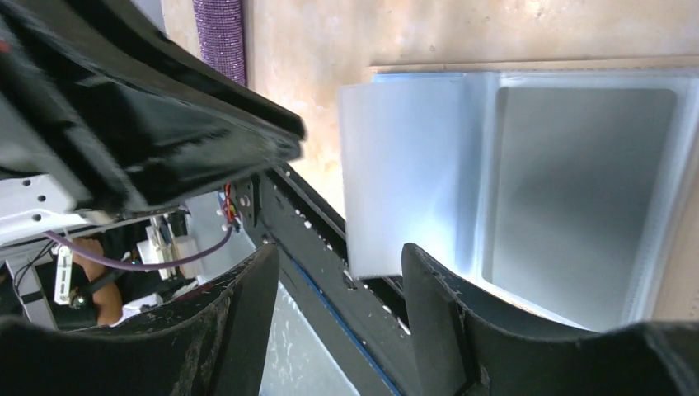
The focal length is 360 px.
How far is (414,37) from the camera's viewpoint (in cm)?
17.0

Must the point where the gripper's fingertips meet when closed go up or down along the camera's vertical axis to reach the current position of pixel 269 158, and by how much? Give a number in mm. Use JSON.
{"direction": "up", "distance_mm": 41}

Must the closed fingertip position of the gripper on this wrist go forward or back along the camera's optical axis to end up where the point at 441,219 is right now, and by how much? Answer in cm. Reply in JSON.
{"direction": "forward", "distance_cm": 2.0}

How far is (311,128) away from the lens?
0.270 metres

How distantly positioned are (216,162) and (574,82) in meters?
0.153

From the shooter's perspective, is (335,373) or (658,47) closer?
(658,47)

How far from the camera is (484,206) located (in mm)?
154

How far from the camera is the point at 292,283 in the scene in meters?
0.373

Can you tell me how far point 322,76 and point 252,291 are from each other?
176 millimetres

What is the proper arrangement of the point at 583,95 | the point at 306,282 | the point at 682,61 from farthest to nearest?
the point at 306,282 > the point at 583,95 > the point at 682,61

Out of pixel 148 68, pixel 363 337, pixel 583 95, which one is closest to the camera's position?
pixel 583 95

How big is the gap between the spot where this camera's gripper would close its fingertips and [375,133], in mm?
51

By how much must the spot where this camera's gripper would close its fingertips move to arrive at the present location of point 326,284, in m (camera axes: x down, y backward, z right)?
(0.054, -0.171, -0.017)

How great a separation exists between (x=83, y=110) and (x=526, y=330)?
0.561 ft

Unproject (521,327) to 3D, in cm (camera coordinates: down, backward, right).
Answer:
(2.4, -6.7, 3.3)

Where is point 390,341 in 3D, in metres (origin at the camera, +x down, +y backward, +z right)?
(0.103, -0.259, 0.029)

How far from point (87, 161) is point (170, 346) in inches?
5.41

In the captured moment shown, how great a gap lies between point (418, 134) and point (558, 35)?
5.9 centimetres

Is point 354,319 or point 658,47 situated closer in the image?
point 658,47

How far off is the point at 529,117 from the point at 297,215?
23.7cm

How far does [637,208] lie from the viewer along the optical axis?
11.4 centimetres

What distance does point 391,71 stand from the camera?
0.189 metres

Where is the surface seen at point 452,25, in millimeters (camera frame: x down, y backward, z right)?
(-75, -152, 44)

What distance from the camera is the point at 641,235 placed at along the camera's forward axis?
0.377 feet

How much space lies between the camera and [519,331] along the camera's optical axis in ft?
0.209

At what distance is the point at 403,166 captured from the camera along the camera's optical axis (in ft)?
0.497
